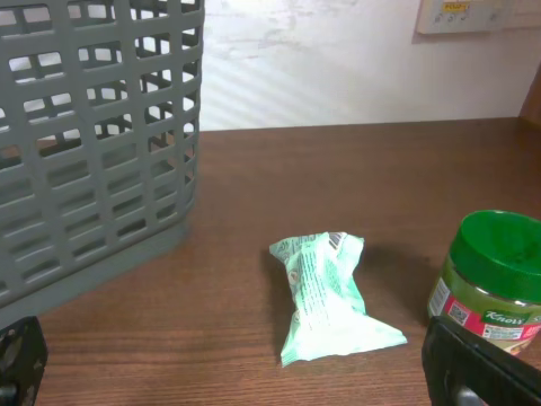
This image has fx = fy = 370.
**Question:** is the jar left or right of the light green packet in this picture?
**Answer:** right

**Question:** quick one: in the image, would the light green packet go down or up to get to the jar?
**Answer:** up

